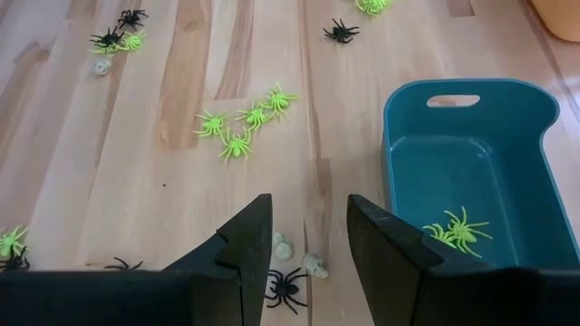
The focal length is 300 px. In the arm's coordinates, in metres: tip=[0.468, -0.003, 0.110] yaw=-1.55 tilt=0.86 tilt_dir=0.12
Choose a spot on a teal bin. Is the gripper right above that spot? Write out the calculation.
Teal bin: at (466, 161)
Spot straight below the gripper: (321, 259)
Error right in the picture: about 0.110 m
Error up in the picture: about 0.068 m
Picture right, in the arm's axes = (cos(yaw), sin(yaw)) = (cos(-1.55), sin(-1.55)) = (0.021, -1.000)
Picture up, in the arm's axes = (-sin(yaw), cos(yaw)) = (1.000, 0.021)
Move = error right * picture right + error up * picture up = 0.110 * (0.021, -1.000) + 0.068 * (1.000, 0.021) = (0.070, -0.109) m
Goal = tip + move = (0.468, -0.003) + (0.070, -0.109) = (0.538, -0.112) m
Length of the move = sqrt(0.070^2 + (-0.109)^2) = 0.130 m
Lined up (within 0.02 m)? 0.130 >= 0.02, so no
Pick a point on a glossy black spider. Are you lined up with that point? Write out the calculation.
Glossy black spider: at (130, 18)
Spot straight below the gripper: (321, 259)
Error right in the picture: about -0.198 m
Error up in the picture: about 0.254 m
Picture right, in the arm's axes = (cos(yaw), sin(yaw)) = (cos(-1.55), sin(-1.55)) = (0.021, -1.000)
Picture up, in the arm's axes = (-sin(yaw), cos(yaw)) = (1.000, 0.021)
Move = error right * picture right + error up * picture up = -0.198 * (0.021, -1.000) + 0.254 * (1.000, 0.021) = (0.250, 0.203) m
Goal = tip + move = (0.468, -0.003) + (0.250, 0.203) = (0.718, 0.200) m
Length of the move = sqrt(0.250^2 + 0.203^2) = 0.322 m
Lined up (within 0.02 m)? 0.322 >= 0.02, so no
